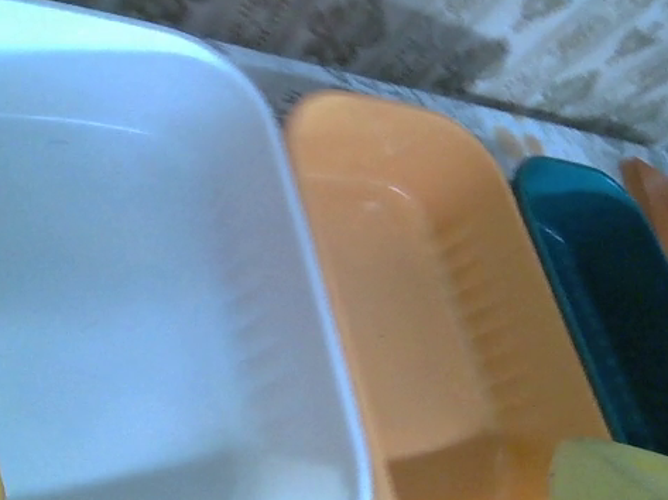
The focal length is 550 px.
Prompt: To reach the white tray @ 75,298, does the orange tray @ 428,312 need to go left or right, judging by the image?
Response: Left

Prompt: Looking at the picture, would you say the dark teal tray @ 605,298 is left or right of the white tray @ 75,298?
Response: Right

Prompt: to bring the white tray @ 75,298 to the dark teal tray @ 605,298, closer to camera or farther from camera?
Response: Farther

